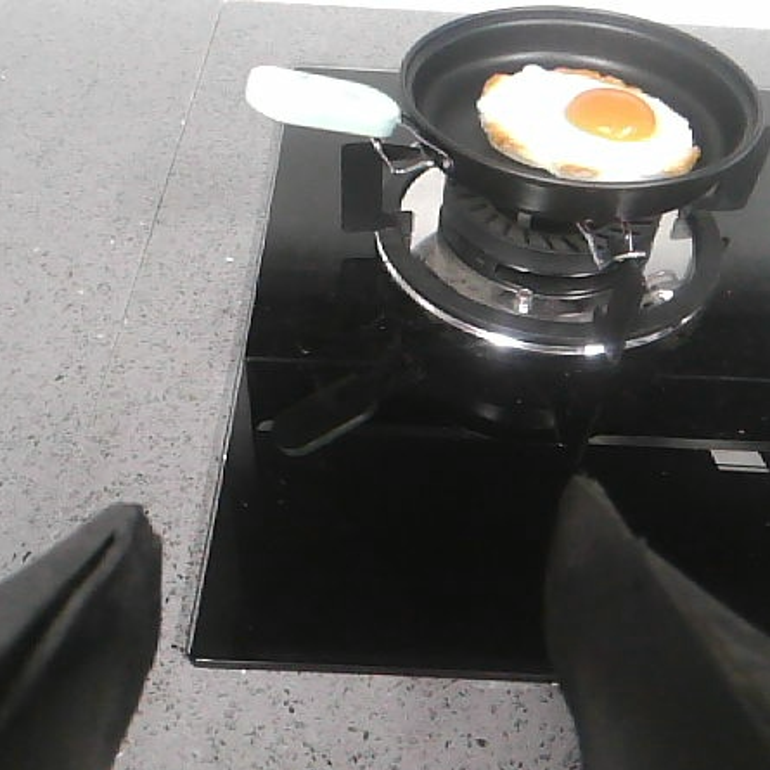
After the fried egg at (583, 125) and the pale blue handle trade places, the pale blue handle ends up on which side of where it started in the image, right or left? right
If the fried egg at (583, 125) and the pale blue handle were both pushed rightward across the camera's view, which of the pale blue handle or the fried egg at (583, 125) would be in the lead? the fried egg
